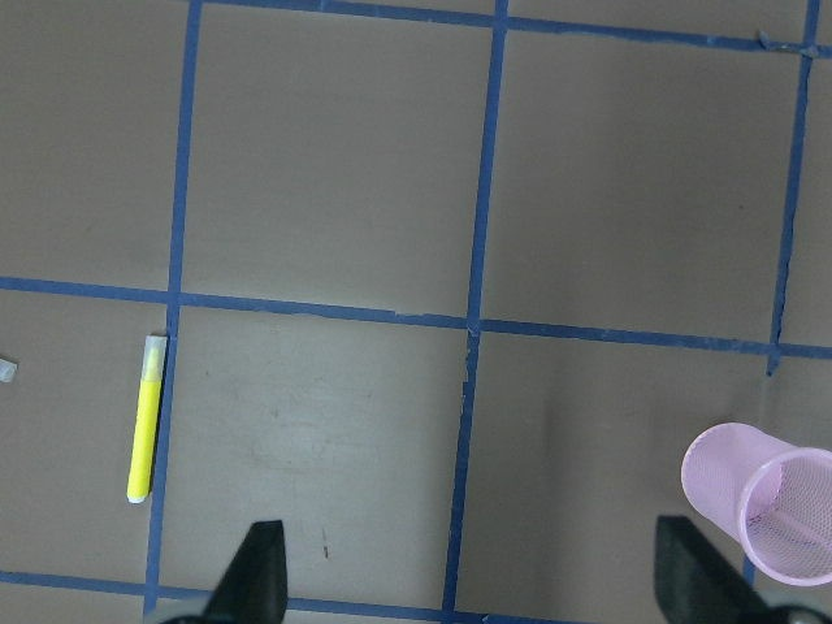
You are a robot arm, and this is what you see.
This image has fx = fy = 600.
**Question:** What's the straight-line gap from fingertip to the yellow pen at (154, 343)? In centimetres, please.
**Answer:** roughly 38.6 cm

